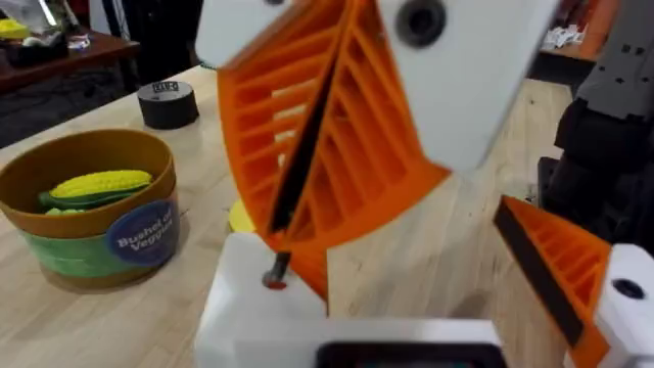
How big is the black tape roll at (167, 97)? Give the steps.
True size ≈ 8.1 cm
Opposite edges: (142, 111), (194, 98)
Size in pixels = √((194 - 142)² + (111 - 98)²) = 54 px
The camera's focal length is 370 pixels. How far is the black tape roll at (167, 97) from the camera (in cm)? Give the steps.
Distance = focal length × true size / size in pixels = 370 × 8.1 / 54 = 55.5 cm
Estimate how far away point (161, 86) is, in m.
0.619
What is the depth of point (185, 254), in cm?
38.0
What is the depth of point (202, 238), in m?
0.399
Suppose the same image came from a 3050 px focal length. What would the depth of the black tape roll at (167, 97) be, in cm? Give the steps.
Distance = focal length × true size / size in pixels = 3050 × 8.1 / 54 = 457.5 cm
